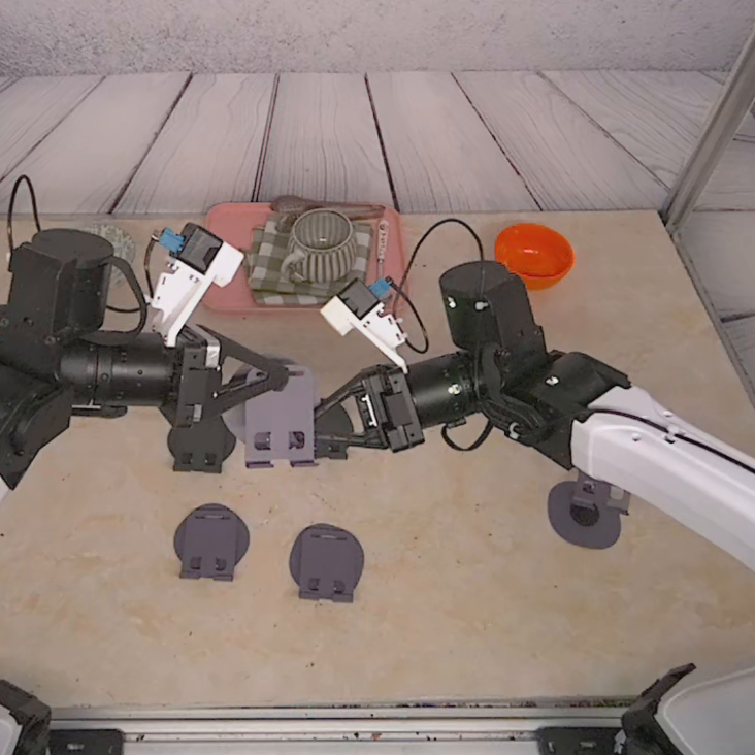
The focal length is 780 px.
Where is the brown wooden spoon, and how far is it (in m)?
(291, 203), 1.240 m
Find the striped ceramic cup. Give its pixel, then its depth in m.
(324, 254), 1.081 m
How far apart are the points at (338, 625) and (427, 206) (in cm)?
67.5
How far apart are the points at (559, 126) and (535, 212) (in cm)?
16.3
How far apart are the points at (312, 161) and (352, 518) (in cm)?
53.8
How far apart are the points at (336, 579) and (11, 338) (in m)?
0.505
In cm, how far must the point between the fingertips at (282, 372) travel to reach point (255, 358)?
3.2
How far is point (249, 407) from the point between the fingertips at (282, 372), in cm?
3.9
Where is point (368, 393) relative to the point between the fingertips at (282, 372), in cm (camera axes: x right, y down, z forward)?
7.4, 2.1, 2.7
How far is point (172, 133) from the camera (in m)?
1.156
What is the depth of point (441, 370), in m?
0.666
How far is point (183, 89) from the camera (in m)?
1.099
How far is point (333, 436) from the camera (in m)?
0.684
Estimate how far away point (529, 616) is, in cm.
85.0
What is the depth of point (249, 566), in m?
0.880
